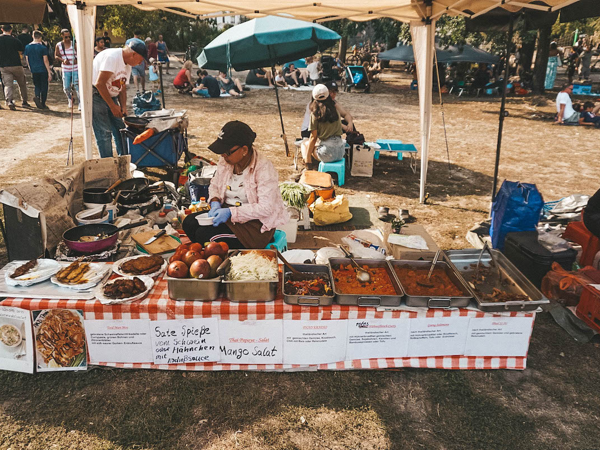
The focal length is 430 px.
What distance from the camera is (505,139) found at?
12348 mm

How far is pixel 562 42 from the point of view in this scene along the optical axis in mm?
42360

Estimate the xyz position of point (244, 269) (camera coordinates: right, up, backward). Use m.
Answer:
(-0.44, -0.35, -3.44)

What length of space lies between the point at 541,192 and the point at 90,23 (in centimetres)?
793

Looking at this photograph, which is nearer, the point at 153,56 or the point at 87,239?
the point at 87,239

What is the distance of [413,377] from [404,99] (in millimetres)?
16882

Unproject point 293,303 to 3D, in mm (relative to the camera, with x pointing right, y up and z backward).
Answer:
(-53, -610, -3387)

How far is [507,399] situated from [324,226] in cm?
360

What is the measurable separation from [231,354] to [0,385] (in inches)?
70.7

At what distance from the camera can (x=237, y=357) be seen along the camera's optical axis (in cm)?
356

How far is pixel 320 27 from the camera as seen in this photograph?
8718mm

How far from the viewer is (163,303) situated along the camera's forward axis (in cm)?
338

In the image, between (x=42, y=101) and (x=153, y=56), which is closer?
(x=42, y=101)

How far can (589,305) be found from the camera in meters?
4.25

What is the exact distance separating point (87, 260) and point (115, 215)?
1.26m

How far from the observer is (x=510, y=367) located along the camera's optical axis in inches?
146

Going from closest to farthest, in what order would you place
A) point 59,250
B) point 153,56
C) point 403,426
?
point 403,426 < point 59,250 < point 153,56

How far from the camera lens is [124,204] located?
5.46m

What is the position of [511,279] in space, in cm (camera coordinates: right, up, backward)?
(186, -48, -384)

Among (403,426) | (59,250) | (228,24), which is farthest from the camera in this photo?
(228,24)

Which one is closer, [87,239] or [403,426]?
[403,426]

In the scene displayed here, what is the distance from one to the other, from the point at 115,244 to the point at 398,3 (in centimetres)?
484

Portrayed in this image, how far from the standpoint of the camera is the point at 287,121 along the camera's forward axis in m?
13.4
